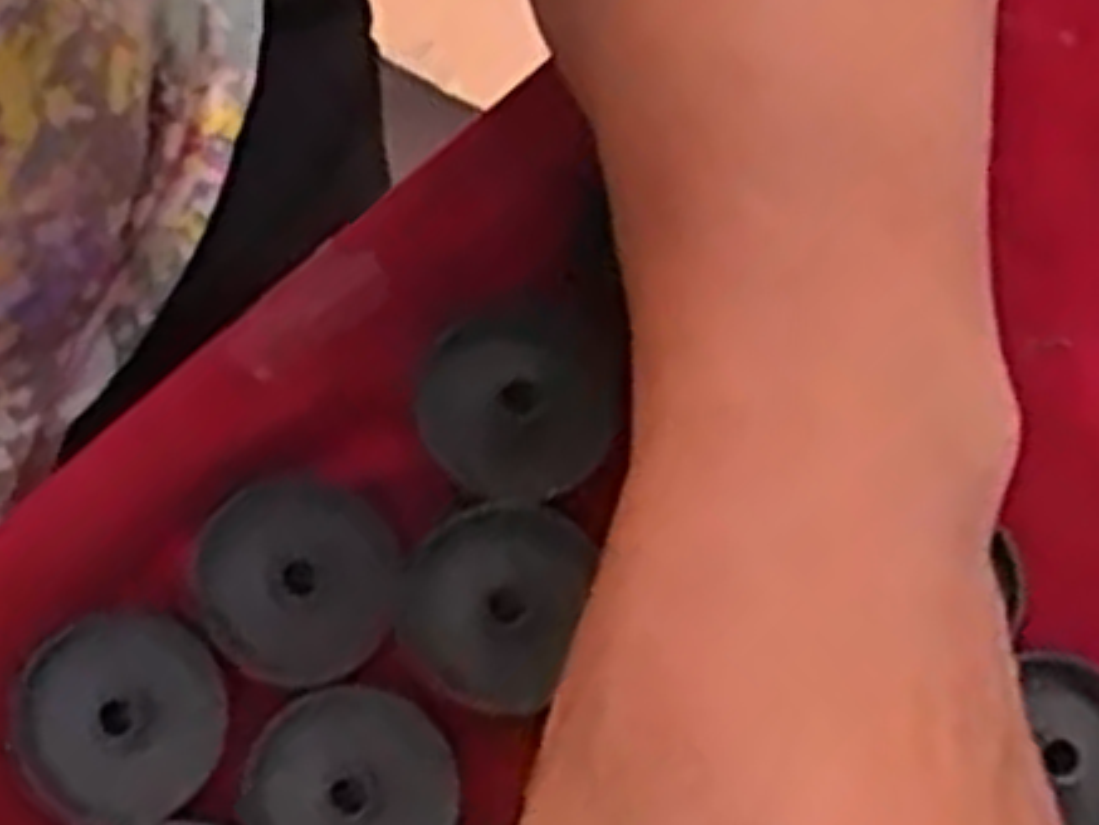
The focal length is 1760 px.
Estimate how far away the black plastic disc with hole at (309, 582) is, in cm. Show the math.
Edges: (297, 475), (297, 689)
True size ≈ 3.6 cm
Apparent size = 689 − 475 = 214 px
Depth = focal length × true size ÷ apparent size = 1760 × 3.6 ÷ 214 = 29.6 cm
